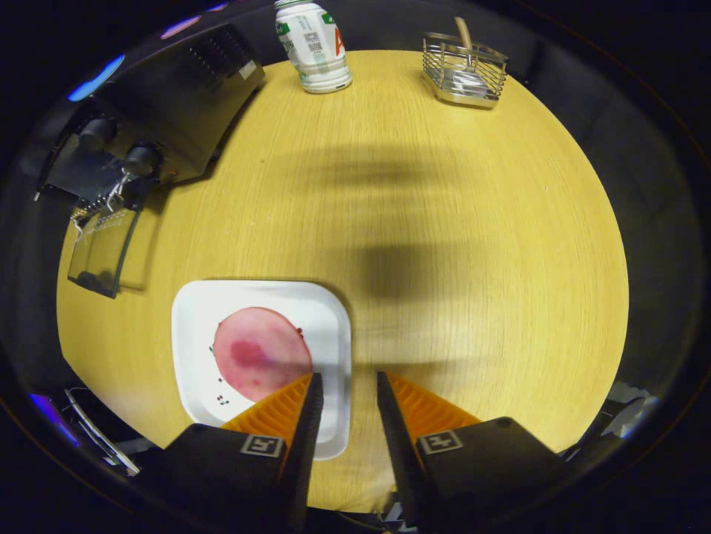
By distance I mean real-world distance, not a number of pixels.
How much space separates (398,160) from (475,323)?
15.8 cm

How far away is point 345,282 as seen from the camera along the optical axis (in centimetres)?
17.2

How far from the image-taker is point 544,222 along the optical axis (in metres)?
0.156

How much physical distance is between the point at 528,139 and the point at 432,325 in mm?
246

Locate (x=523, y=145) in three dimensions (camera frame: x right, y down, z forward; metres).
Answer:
(0.174, -0.146, 0.173)

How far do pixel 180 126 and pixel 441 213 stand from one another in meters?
0.248

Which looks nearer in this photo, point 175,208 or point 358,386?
point 358,386

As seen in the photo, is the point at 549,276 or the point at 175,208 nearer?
the point at 549,276

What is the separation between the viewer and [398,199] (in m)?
0.177

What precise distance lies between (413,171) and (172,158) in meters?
0.221

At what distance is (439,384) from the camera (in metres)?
0.147

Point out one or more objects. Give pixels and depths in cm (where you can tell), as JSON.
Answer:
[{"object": "white bottle", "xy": [314, 48]}, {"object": "white square plate", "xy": [202, 311], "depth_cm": 17.9}, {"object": "black toaster oven", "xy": [180, 112]}, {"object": "round wooden table", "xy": [462, 260], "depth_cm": 16.1}, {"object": "small wire basket", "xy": [465, 70]}]

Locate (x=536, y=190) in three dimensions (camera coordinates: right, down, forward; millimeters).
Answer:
(163, -81, 163)

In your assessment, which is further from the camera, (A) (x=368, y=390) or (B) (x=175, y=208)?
(B) (x=175, y=208)

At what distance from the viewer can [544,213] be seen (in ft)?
0.517

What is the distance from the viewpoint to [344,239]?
178 millimetres

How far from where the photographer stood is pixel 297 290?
0.551ft

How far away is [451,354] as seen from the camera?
15.0 cm
